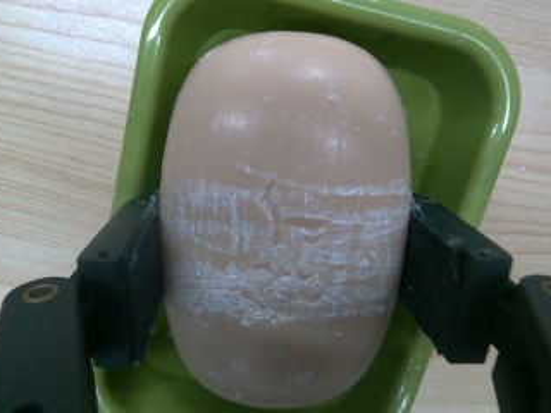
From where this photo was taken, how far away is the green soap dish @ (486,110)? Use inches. approx. 3.8 in
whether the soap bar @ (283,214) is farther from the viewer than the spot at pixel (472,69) no
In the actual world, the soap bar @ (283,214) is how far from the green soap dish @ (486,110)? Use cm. approx. 6.6 cm
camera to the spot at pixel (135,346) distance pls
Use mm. approx. 65 mm
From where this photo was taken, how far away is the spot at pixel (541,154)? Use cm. approx. 13.1 cm
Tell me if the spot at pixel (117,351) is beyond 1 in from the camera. yes
